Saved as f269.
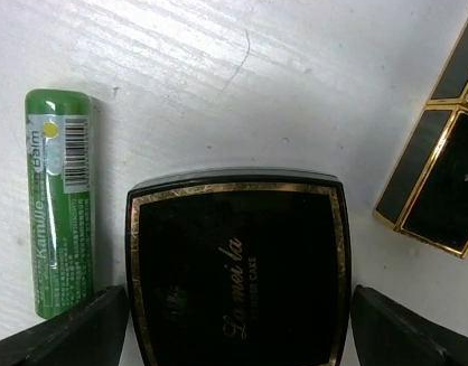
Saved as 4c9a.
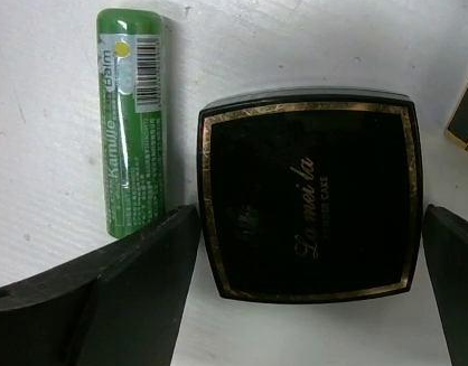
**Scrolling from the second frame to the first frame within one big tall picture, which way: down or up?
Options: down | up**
up

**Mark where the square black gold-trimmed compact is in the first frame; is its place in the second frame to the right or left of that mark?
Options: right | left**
right

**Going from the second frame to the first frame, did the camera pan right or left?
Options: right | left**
right

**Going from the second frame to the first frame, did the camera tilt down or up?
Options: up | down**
up

